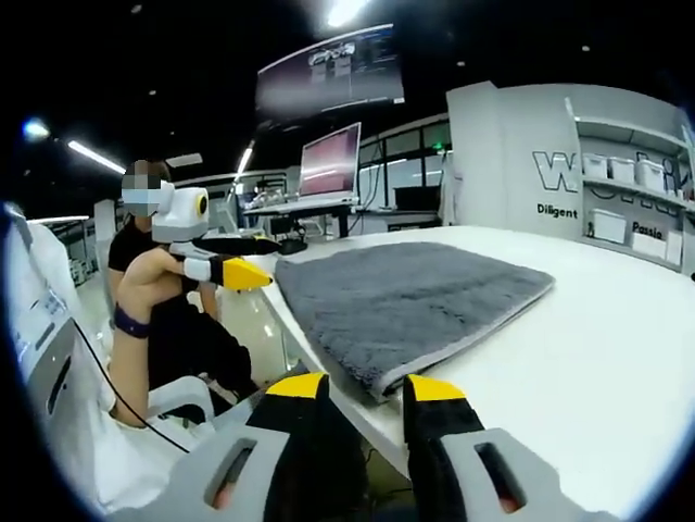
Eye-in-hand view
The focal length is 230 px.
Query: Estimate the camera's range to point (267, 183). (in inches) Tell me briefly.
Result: From the viewpoint of this photo, point (267, 183) is 210.3 in away.
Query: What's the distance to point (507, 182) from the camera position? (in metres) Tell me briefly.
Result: The camera is separated from point (507, 182) by 2.211 m.
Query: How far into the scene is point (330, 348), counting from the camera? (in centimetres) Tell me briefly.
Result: Point (330, 348) appears at a camera distance of 15.9 cm.
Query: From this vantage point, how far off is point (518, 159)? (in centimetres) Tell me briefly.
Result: Point (518, 159) appears at a camera distance of 205.1 cm.
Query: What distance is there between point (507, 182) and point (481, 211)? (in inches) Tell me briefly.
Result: Measured point to point, point (507, 182) and point (481, 211) are 20.6 in apart.
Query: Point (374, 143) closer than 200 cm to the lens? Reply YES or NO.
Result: NO
